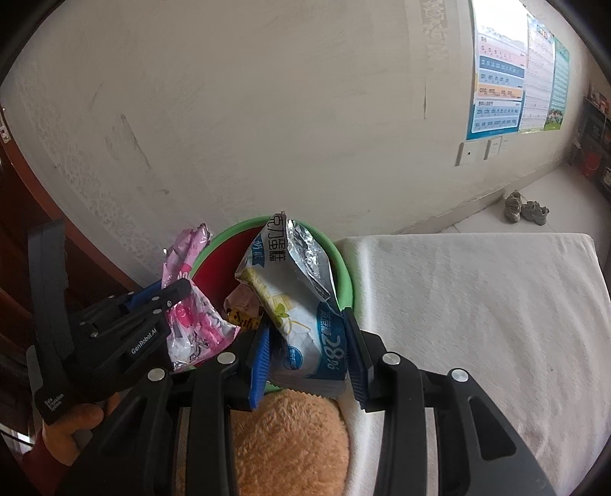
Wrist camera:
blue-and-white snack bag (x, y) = (302, 305)
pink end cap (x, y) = no pink end cap visible
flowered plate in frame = 0
